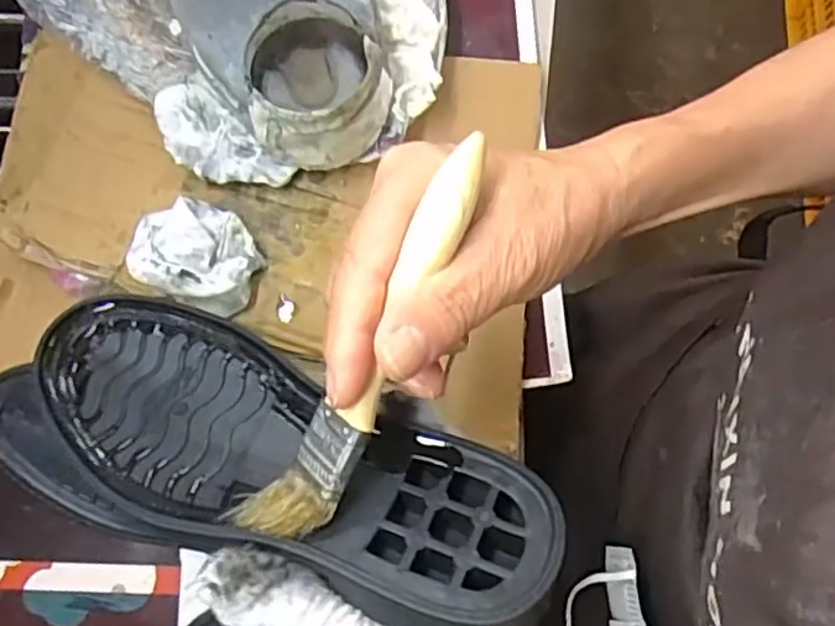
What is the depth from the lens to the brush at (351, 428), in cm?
23.0
